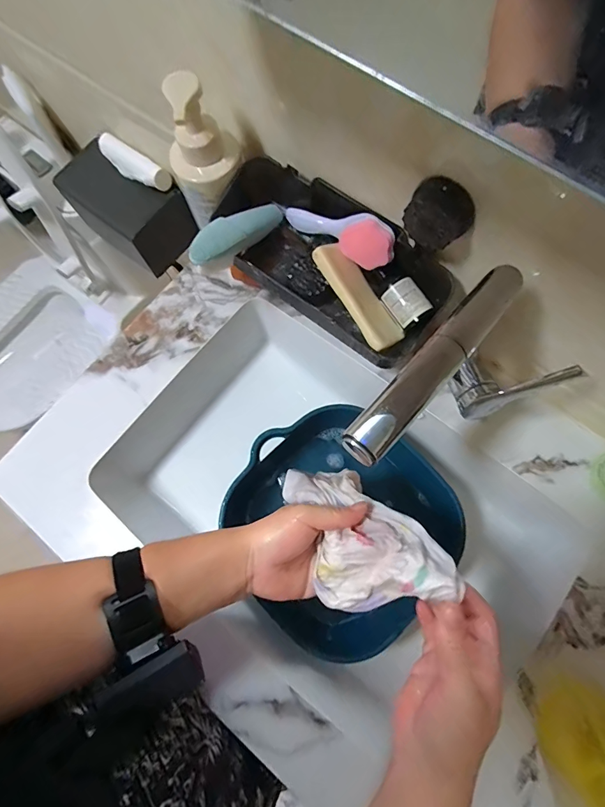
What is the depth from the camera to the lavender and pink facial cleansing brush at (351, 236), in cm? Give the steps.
Edge pixels: (284, 208), (384, 266)
True size parallel to the image plane ≈ 12.9 cm
Size in pixels = √((384 - 284)² + (266 - 208)²) = 116 px
Focal length ≈ 390 px
Depth = focal length · true size / size in pixels = 390 · 12.9 / 116 = 43.4 cm
